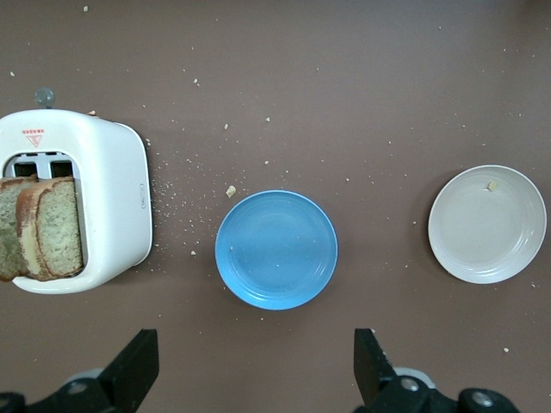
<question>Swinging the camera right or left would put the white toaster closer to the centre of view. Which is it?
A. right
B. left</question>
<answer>B</answer>
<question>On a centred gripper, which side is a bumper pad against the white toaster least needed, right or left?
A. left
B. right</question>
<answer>B</answer>
